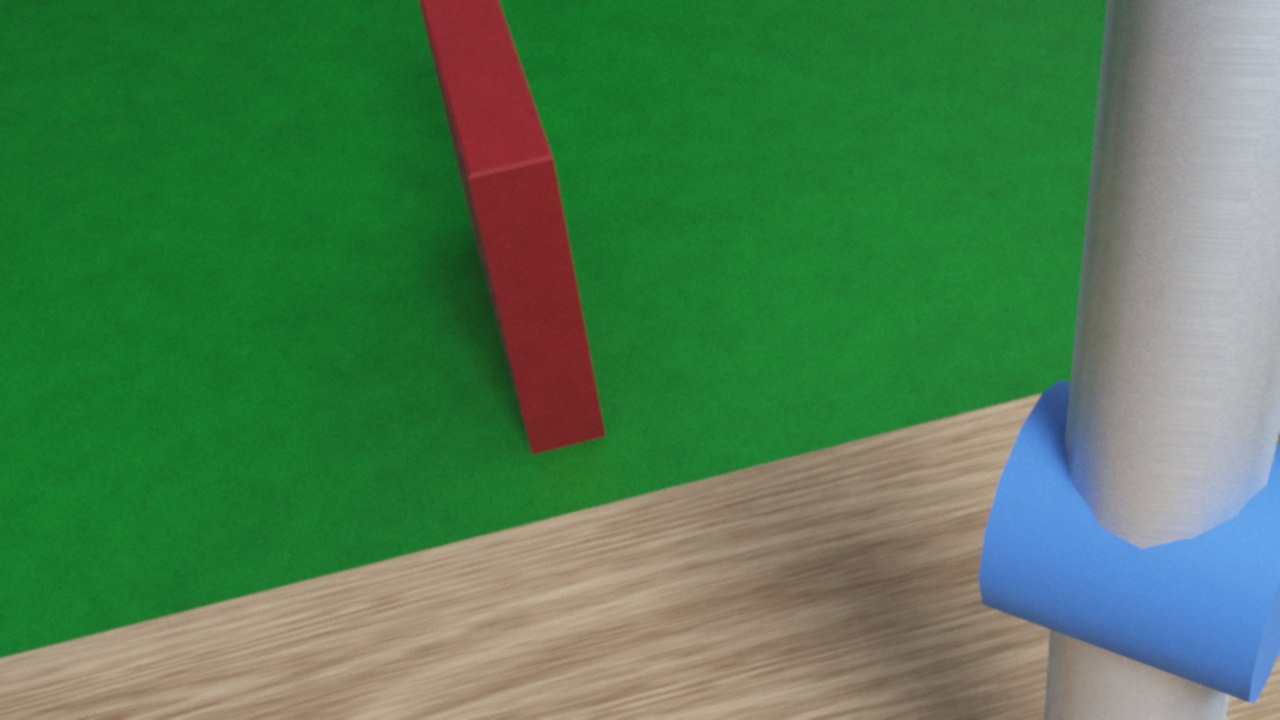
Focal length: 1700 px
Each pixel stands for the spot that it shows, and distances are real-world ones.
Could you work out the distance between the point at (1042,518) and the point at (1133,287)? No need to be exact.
3 inches
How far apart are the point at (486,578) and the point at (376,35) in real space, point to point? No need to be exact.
88 inches
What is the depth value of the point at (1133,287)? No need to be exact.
14 inches
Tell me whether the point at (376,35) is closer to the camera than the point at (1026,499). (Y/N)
N
